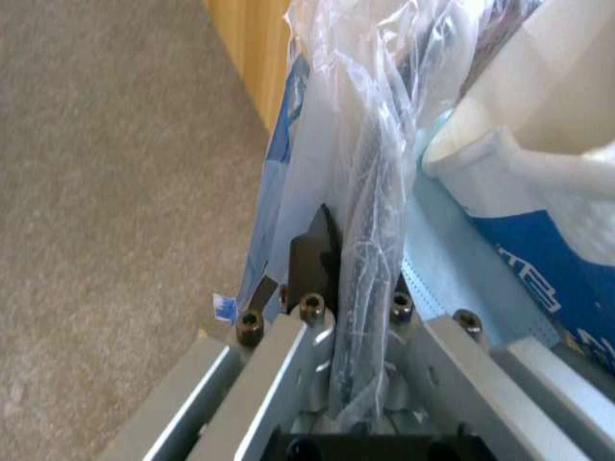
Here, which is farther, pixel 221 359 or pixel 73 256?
pixel 73 256

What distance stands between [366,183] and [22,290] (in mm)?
454

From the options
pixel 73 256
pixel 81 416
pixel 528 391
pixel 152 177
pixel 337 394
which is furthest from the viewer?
pixel 152 177

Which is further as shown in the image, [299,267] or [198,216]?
[198,216]

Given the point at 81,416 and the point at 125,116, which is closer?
the point at 81,416

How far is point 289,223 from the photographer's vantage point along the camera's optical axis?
0.155m

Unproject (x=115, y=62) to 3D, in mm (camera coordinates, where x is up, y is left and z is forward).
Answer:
(205, 305, 497)

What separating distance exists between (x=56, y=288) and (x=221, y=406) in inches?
16.75

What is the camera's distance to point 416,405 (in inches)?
3.71

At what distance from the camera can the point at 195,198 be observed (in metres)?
0.455

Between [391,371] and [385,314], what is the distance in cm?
1.4

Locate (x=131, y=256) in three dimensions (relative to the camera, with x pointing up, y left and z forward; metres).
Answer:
(-0.023, 0.230, 0.411)

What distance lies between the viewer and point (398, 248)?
0.337 ft

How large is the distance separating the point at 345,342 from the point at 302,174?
0.218ft

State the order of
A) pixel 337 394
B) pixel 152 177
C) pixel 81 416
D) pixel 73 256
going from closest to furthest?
pixel 337 394
pixel 81 416
pixel 73 256
pixel 152 177

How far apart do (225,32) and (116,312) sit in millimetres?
377

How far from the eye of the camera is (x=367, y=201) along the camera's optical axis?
103 millimetres

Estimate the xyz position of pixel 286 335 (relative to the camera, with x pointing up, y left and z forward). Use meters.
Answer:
(-0.021, 0.005, 0.087)

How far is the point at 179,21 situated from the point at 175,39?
0.034 metres

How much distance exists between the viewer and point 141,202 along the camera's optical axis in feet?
1.430

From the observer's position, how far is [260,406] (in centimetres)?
6.9

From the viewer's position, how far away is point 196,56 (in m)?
0.535

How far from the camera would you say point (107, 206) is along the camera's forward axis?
425 millimetres
